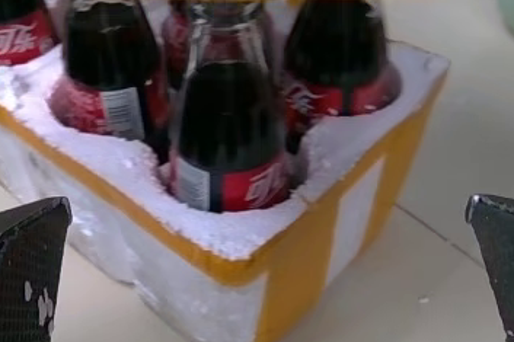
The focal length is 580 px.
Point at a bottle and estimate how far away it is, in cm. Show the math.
Position in the image: (227, 124)
Edge pixels: (176, 107), (278, 107)
Span in the image = 278 − 176 = 102 px
Physical span ≈ 3.8 cm
Distance = focal length × physical span ÷ span in the image = 580 × 3.8 ÷ 102 = 21.6 cm
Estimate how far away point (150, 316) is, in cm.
31.3
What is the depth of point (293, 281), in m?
0.25
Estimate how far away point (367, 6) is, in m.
0.24
